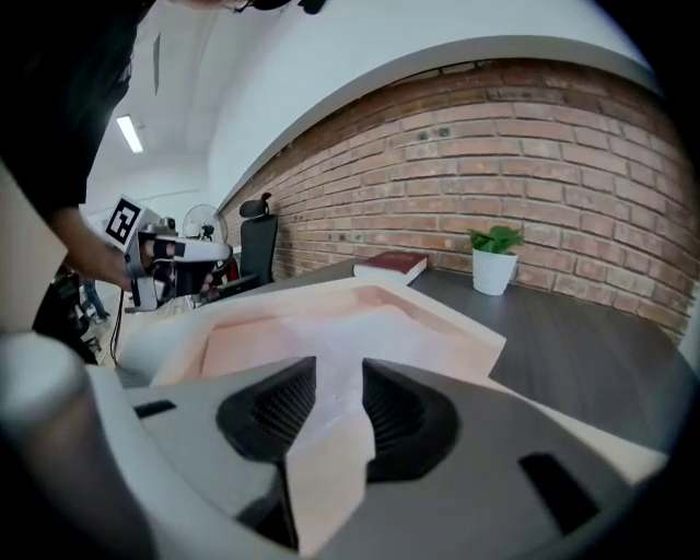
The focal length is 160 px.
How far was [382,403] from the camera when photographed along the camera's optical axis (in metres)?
0.082

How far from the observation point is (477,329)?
149mm

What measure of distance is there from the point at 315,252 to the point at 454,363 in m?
0.886

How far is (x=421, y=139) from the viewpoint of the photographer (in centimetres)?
40.8

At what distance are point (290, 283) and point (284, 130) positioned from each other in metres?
0.789

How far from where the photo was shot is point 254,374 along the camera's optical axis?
77mm

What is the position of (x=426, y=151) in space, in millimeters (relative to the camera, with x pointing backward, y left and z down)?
(-416, -264, -408)

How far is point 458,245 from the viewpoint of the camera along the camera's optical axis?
0.445 metres

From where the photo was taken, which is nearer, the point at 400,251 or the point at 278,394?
the point at 278,394

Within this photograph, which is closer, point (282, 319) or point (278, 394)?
point (278, 394)

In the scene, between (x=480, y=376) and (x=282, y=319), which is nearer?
(x=480, y=376)

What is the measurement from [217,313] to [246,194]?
6.047ft

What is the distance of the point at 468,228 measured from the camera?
1.343ft

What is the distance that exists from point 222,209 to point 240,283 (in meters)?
2.727

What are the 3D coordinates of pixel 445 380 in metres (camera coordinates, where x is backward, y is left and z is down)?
(-0.069, -0.053, 0.052)

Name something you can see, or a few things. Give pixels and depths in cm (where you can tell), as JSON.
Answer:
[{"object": "small potted plant", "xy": [493, 267], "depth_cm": 28.8}, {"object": "pale sheet", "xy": [328, 329]}]

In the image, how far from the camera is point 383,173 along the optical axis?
1.770 feet

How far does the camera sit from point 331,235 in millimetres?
817
